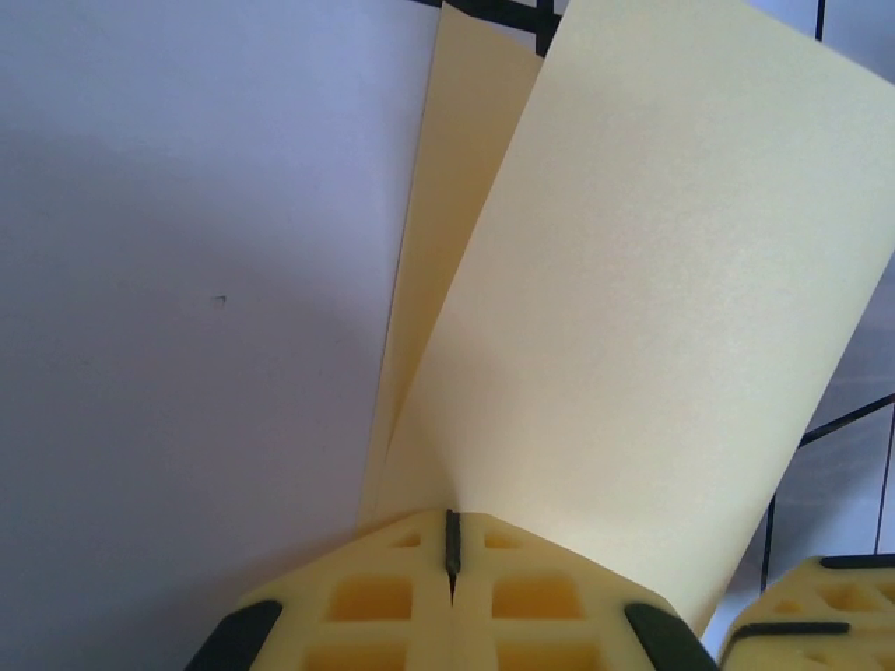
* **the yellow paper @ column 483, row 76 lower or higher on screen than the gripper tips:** higher
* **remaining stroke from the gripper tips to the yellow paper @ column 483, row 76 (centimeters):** 2.7
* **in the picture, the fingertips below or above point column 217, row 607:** above
